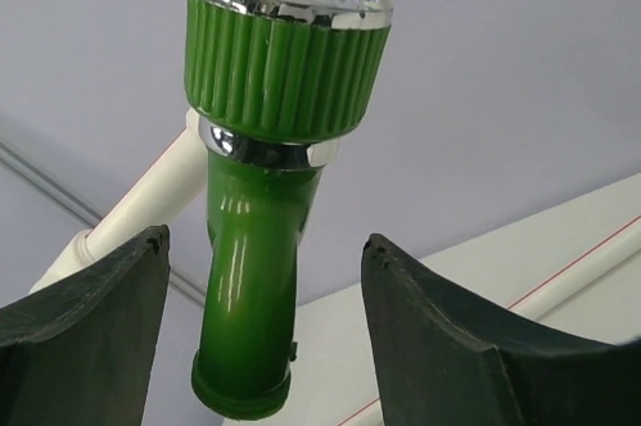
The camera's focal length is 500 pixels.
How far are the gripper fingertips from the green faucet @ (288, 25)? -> approx. 7.6 centimetres
